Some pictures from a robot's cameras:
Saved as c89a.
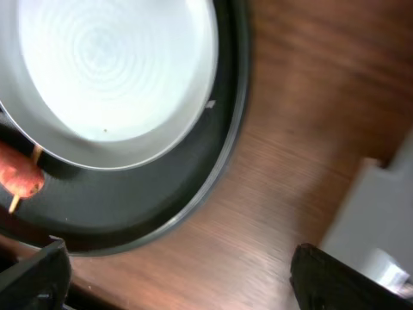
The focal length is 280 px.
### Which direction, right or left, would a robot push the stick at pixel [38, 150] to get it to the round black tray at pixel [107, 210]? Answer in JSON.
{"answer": "right"}

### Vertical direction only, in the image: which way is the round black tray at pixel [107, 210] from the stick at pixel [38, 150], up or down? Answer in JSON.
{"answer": "down"}

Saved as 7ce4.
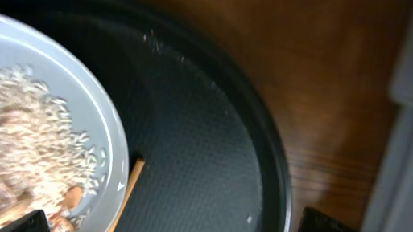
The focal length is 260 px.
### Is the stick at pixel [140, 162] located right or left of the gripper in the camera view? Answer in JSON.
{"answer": "left"}

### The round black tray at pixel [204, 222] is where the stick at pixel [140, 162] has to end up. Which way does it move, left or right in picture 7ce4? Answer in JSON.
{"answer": "right"}

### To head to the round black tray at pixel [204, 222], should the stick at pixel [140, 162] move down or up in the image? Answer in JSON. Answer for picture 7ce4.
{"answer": "down"}

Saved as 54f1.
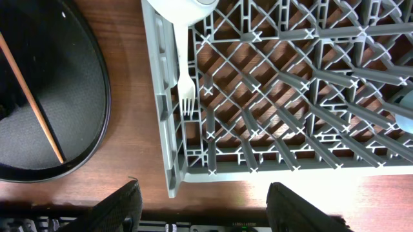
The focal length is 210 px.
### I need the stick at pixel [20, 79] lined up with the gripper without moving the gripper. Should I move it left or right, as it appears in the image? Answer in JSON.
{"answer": "right"}

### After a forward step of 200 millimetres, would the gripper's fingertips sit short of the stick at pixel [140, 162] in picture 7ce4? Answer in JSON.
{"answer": false}

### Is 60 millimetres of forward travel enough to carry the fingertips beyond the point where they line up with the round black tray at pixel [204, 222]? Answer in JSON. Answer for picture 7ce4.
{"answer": false}

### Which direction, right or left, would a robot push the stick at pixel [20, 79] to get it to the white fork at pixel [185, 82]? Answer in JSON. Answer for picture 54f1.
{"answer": "right"}

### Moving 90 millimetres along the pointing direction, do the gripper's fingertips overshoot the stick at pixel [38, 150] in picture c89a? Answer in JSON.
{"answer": false}

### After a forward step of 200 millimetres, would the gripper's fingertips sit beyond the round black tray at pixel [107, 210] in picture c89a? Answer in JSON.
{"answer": true}

